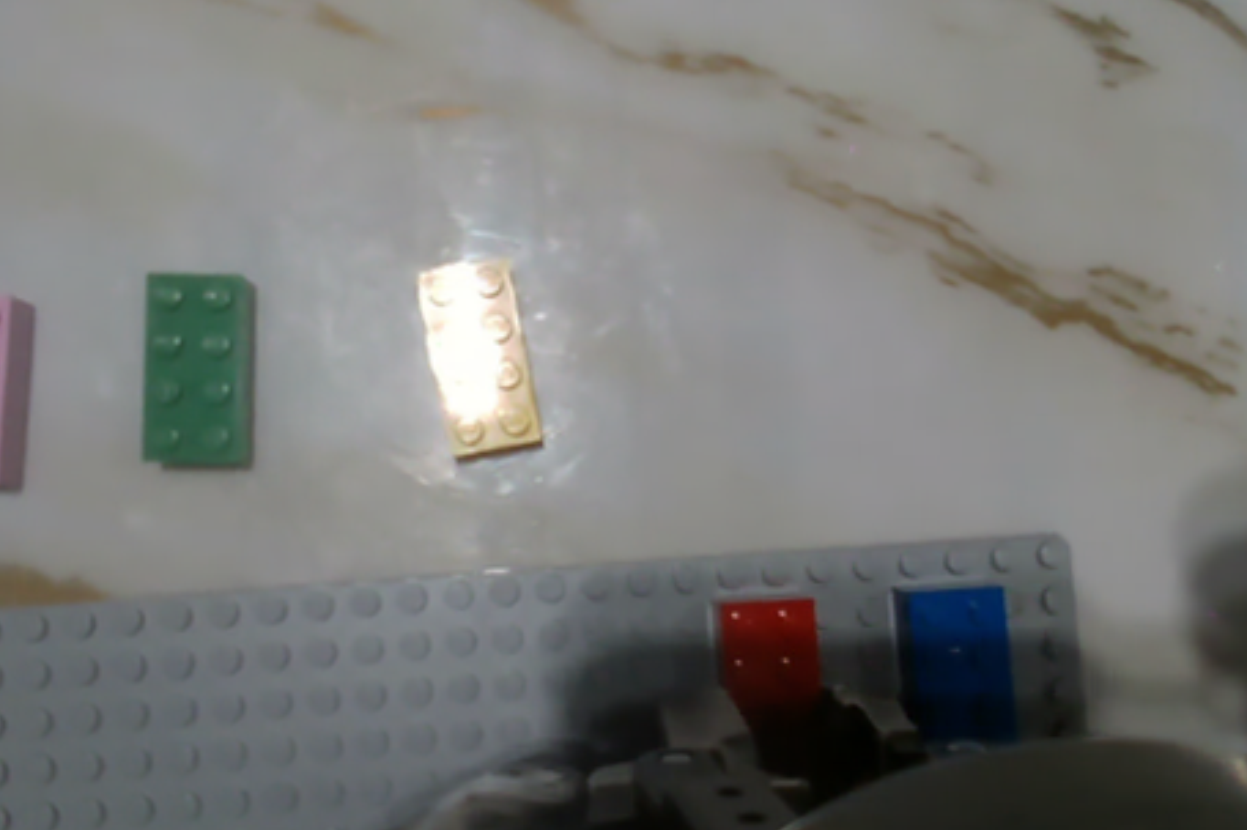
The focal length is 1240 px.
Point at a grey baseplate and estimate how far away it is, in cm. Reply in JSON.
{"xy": [69, 768], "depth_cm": 21.2}
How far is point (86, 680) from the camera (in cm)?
21.2
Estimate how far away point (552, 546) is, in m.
0.22
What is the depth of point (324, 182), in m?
0.22
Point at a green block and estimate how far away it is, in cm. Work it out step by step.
Location: (198, 302)
Edges: (196, 463), (201, 274)
Apparent span = √((201 − 196)² + (463 − 274)²) = 189 px
Physical span ≈ 3.2 cm
Distance from the camera = focal length × physical span ÷ apparent span = 1240 × 3.2 ÷ 189 = 21.0 cm
